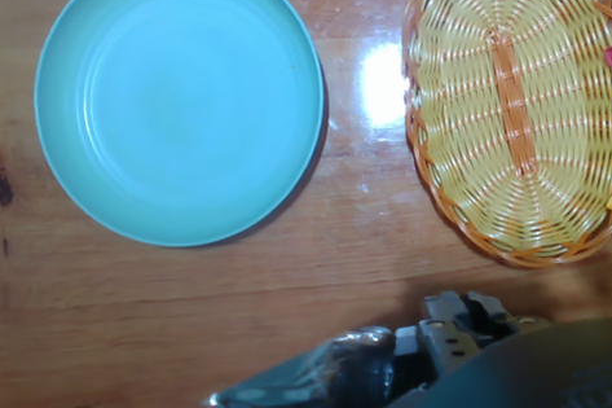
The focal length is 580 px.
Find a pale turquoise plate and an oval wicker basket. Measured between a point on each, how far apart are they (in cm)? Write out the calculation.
Pale turquoise plate: at (180, 78), depth ≈ 42.3 cm
Oval wicker basket: at (516, 124), depth ≈ 40.7 cm
Offset in the image plane ≈ 24.1 cm
Depth offset = 42.3 - 40.7 = 1.6 cm
Distance = √(offset in the image plane² + depth offset²) = √(24.1² + 1.6²) = 24.2 cm
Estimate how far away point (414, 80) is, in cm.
40.5
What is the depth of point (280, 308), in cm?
42.3
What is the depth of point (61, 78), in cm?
41.5
